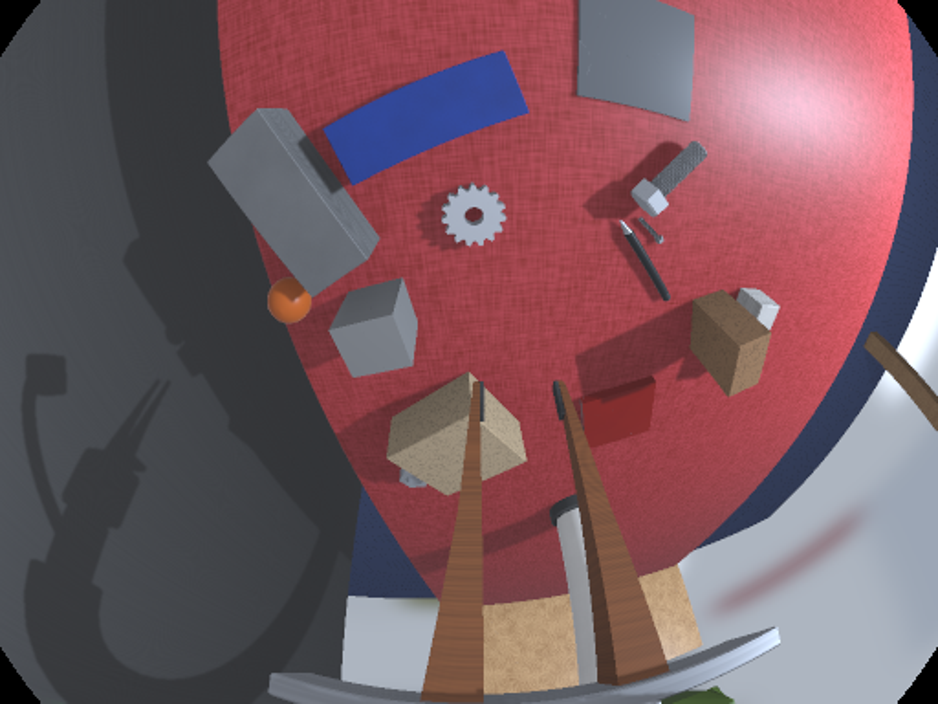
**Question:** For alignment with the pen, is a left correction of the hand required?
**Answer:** No

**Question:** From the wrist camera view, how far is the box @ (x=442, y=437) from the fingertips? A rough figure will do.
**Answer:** ~17 centimeters

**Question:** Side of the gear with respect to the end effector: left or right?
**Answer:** Left

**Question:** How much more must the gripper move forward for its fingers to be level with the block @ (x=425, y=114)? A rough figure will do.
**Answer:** ~11 centimeters

